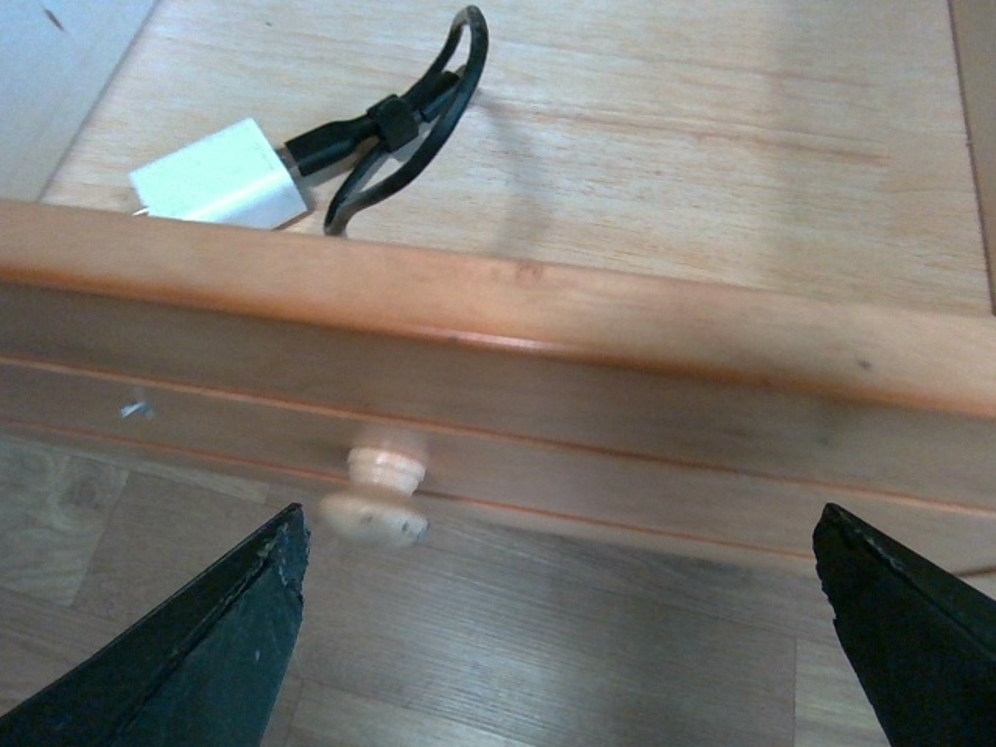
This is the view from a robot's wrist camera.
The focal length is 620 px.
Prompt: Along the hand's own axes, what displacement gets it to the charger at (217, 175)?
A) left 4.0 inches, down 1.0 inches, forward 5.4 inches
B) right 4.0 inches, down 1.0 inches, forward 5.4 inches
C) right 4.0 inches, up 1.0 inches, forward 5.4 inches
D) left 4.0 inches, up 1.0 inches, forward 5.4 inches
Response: D

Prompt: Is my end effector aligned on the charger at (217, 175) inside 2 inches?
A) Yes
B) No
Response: B

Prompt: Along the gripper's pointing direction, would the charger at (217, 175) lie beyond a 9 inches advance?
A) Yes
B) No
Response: B

